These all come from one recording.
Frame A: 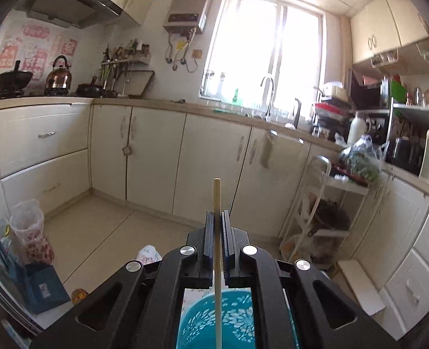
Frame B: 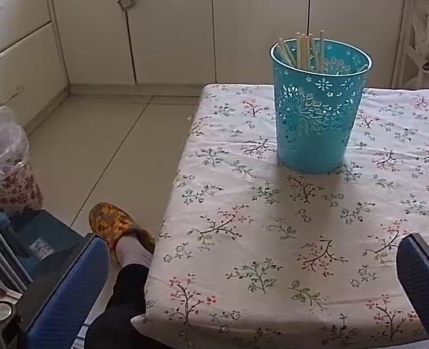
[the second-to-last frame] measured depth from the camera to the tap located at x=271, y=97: 52 in.
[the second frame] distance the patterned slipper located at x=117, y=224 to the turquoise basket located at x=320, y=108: 24 in.
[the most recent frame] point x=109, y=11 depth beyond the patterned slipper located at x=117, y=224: 19 in.
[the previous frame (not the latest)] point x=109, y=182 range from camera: 45 in.
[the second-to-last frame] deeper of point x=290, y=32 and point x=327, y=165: Point x=290, y=32.
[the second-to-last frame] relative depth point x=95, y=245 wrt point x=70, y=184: -6 in.
